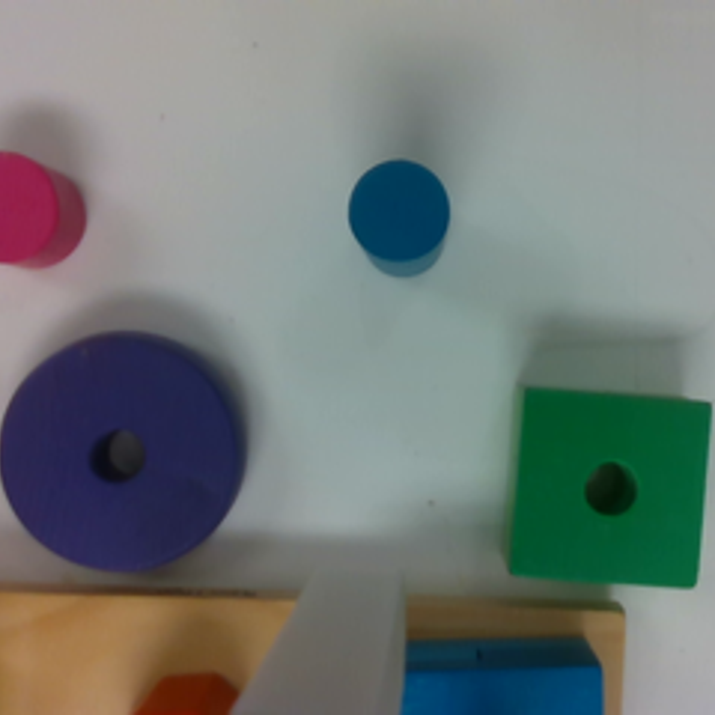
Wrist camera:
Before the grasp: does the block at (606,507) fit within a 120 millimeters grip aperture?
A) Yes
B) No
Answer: A
